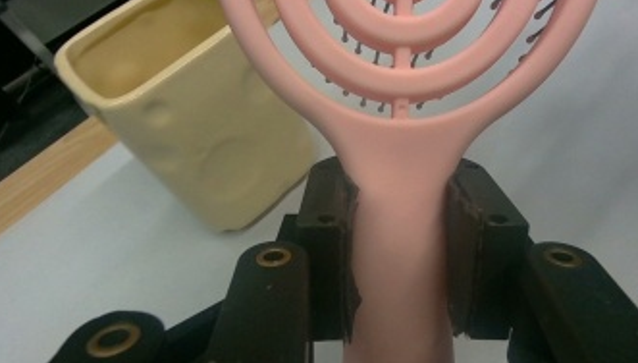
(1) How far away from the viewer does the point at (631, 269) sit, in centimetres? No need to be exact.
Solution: 18
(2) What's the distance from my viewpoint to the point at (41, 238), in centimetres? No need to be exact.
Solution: 31
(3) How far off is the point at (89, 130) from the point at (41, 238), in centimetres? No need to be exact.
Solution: 13
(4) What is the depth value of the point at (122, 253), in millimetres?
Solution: 276
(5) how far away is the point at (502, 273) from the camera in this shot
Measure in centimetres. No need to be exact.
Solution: 7
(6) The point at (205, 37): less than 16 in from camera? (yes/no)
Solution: yes
